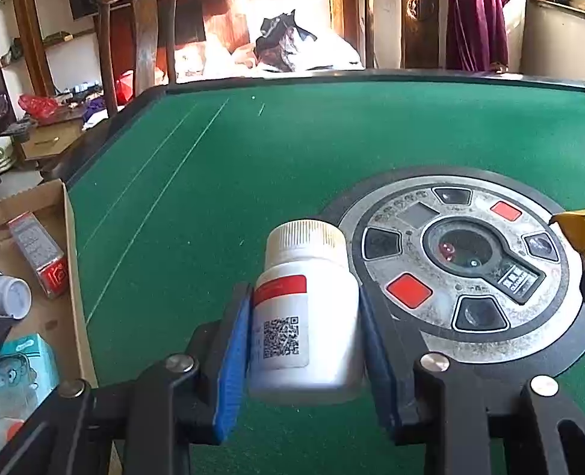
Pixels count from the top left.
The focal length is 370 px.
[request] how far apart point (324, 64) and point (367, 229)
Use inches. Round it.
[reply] 65 inches
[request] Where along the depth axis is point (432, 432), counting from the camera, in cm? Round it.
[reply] 6 centimetres
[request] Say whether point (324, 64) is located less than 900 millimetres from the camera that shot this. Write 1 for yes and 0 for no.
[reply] 0
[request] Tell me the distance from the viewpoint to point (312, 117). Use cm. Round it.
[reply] 45 centimetres
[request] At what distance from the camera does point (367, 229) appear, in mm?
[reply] 274 millimetres
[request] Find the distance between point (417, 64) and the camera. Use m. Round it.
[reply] 1.10 metres
